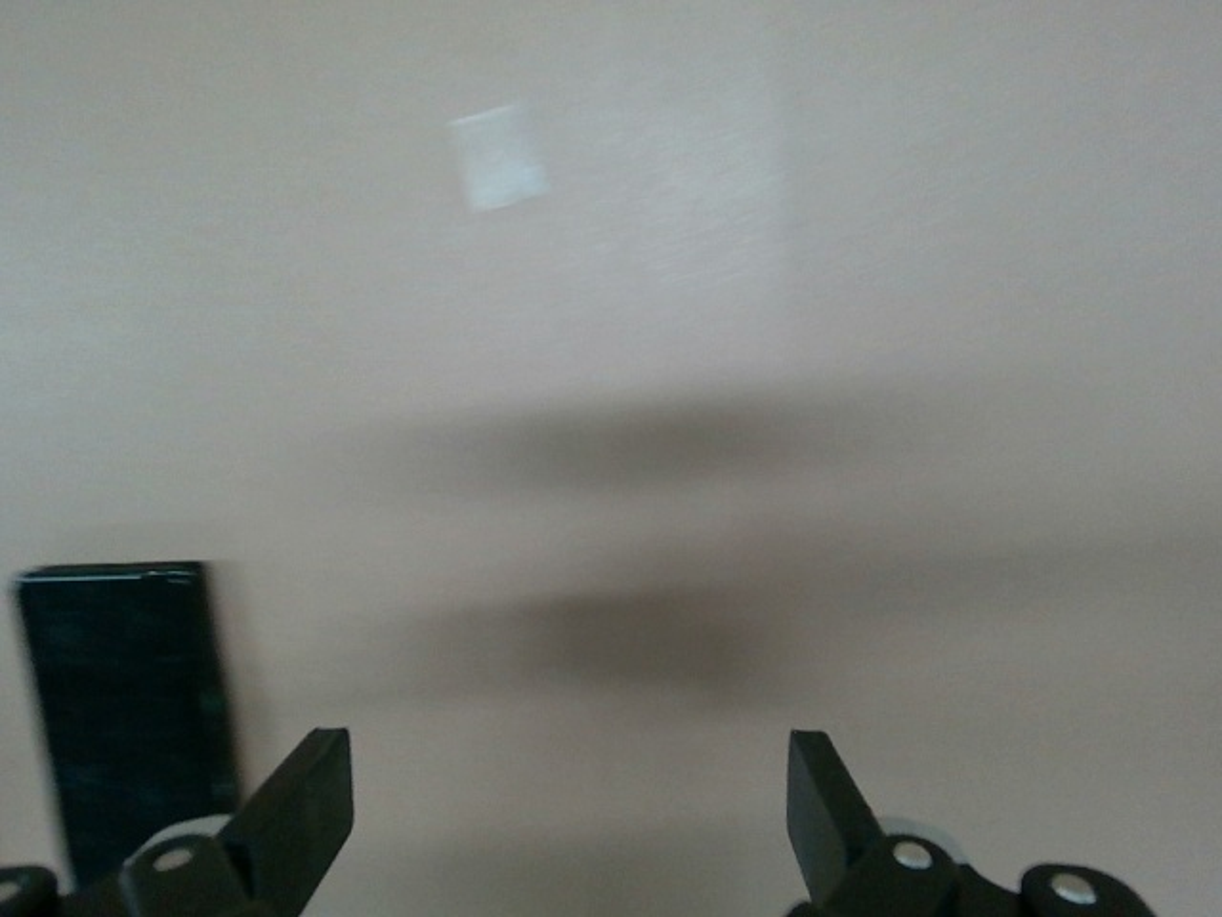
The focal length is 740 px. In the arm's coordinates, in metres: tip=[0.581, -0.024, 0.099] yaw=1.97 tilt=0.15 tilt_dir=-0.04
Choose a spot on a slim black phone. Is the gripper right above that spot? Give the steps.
Slim black phone: at (126, 717)
Spot straight below the gripper: (607, 571)
Error right in the picture ≈ -0.187 m
Error up in the picture ≈ -0.057 m
Picture right, in the arm's axes = (cos(yaw), sin(yaw)) = (cos(1.97), sin(1.97)) = (-0.389, 0.921)
Picture up, in the arm's axes = (-sin(yaw), cos(yaw)) = (-0.921, -0.389)
Move = error right · picture right + error up · picture up = -0.187 · (-0.389, 0.921) + (-0.057) · (-0.921, -0.389) = (0.125, -0.150) m
New position = tip + move = (0.581, -0.024) + (0.125, -0.150) = (0.706, -0.174) m
Length of the move = √(0.125² + (-0.150)²) = 0.195 m
Lined up (within 0.02 m)? 0.195 ≥ 0.02, so no
